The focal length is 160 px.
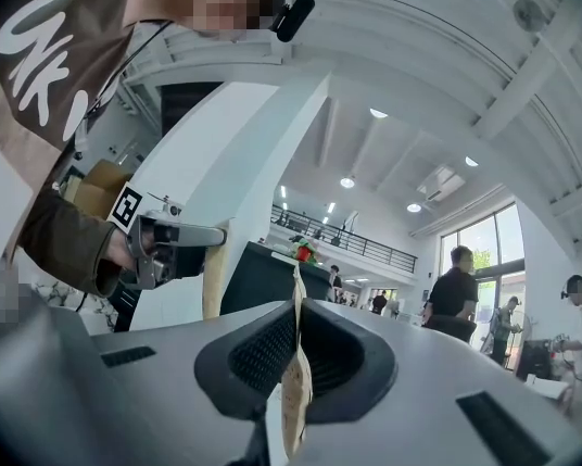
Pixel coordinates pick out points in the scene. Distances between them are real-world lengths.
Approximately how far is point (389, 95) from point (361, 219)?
6.816 m

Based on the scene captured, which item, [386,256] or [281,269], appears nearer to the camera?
[281,269]

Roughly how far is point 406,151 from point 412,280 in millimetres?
5146

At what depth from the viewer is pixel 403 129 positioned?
12.634 feet

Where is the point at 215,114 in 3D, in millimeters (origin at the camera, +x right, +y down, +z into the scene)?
(-623, -941, 1078)

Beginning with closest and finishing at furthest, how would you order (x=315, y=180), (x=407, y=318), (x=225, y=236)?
1. (x=225, y=236)
2. (x=407, y=318)
3. (x=315, y=180)

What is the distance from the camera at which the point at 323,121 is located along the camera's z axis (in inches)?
198.23

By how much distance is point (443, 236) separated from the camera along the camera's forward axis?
5071 mm

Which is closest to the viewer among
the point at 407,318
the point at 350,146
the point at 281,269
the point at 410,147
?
the point at 281,269

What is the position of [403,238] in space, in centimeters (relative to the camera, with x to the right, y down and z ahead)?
(508.9, 31.9, 658.1)

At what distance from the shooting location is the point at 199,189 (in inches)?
22.46

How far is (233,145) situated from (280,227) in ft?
21.498

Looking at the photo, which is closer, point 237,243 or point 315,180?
point 237,243

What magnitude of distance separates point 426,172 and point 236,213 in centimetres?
684.6

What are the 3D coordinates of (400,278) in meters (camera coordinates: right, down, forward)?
(4.522, 1.981, 6.022)

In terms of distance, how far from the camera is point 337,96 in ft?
3.495

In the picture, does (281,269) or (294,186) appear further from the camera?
(294,186)

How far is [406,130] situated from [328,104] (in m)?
2.641

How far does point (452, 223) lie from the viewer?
14.885 feet

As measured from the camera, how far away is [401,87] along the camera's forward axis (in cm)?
87.5

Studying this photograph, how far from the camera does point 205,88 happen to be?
57.33 inches

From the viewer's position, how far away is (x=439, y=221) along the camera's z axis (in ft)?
15.902

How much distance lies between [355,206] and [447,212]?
12.810 ft
